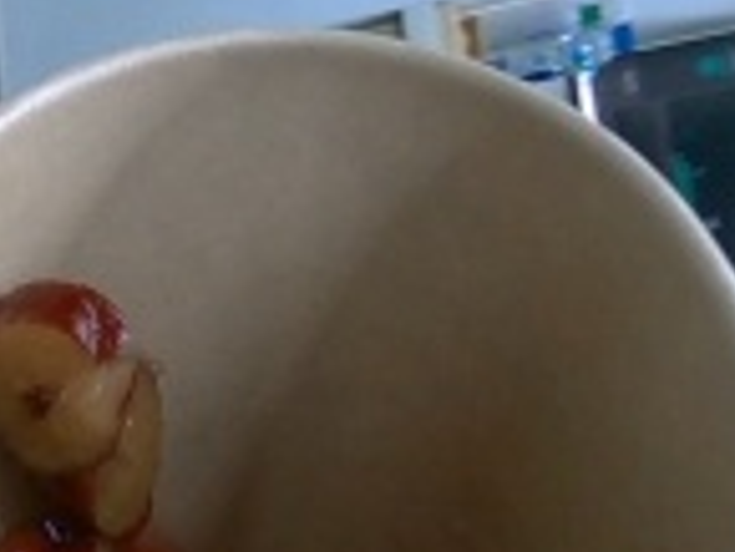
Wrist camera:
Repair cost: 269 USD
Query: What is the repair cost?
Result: The repair cost is 269 USD.
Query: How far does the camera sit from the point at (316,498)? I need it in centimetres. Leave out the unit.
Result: 14.4
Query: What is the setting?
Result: Apparently indoors, with a blurry background
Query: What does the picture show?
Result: A blurry close-up of a large, pale, round-rimmed object, with something shiny red and cream-coloured at the lower left and a cluttered background behind.
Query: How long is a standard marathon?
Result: About 42.2 kilometres
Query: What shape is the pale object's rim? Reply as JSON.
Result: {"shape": "curved"}
